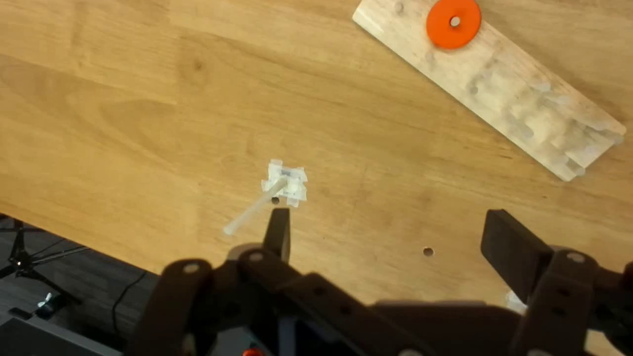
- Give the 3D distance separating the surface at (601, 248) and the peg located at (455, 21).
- ~22.5cm.
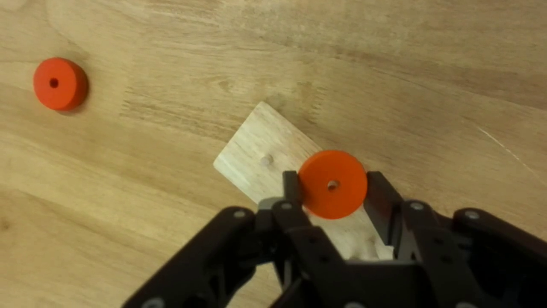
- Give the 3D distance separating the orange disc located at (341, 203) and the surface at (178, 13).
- ~16.6cm.
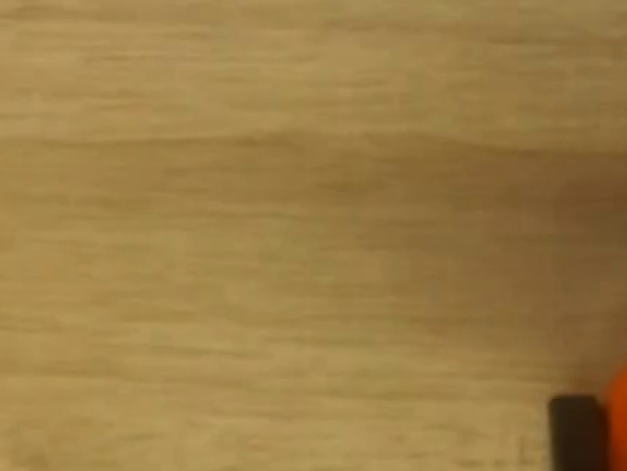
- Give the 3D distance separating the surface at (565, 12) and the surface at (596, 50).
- ~0.7cm.
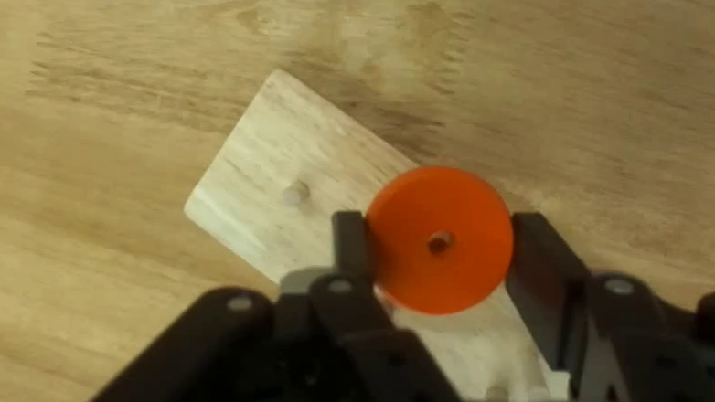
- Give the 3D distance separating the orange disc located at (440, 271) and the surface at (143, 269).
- ~10.5cm.
